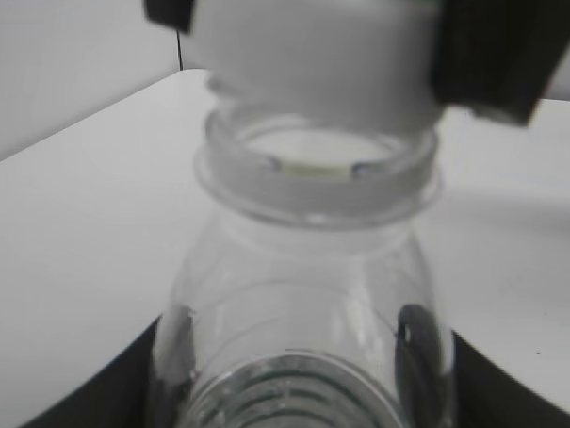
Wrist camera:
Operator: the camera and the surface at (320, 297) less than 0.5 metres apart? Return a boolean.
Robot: True
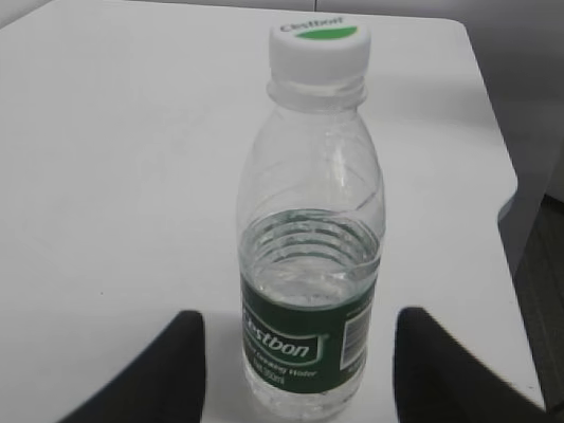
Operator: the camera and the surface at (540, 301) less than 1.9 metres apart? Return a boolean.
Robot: True
